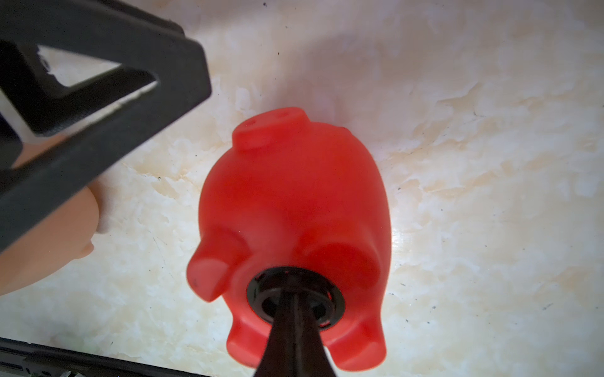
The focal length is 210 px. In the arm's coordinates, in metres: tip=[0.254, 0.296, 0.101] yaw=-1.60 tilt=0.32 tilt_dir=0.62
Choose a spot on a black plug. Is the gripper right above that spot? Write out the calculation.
Black plug: at (258, 295)
Going straight down, the gripper lands at: (317, 220)
Offset right in the image ≈ -0.015 m
Offset up in the image ≈ 0.006 m (measured in the arm's xy plane; from this camera angle, the point appears below the landing spot)
Image right, in the arm's axes = (cos(yaw), sin(yaw)) = (cos(-1.60), sin(-1.60)) = (-0.029, -1.000)
Image up, in the arm's axes = (-sin(yaw), cos(yaw)) = (1.000, -0.029)
Move = offset right × image right + offset up × image up = -0.015 × (-0.029, -1.000) + 0.006 × (1.000, -0.029) = (0.006, 0.015) m
New position = tip + move = (0.254, 0.296) + (0.006, 0.015) = (0.260, 0.311) m
Distance to move = √(0.006² + 0.015²) = 0.016 m
Lined up (within 0.02 m)? 0.016 < 0.02, so yes
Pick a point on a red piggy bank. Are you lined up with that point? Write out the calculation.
Red piggy bank: at (294, 196)
Going straight down, the gripper lands at: (317, 220)
Offset right in the image ≈ 0.000 m
Offset up in the image ≈ 0.047 m
Image right, in the arm's axes = (cos(yaw), sin(yaw)) = (cos(-1.60), sin(-1.60)) = (-0.029, -1.000)
Image up, in the arm's axes = (-sin(yaw), cos(yaw)) = (1.000, -0.029)
Move = offset right × image right + offset up × image up = 0.000 × (-0.029, -1.000) + 0.047 × (1.000, -0.029) = (0.047, -0.001) m
New position = tip + move = (0.254, 0.296) + (0.047, -0.001) = (0.301, 0.295) m
Distance to move = √(0.047² + (-0.001)²) = 0.047 m
Lined up (within 0.02 m)? 0.047 ≥ 0.02, so no
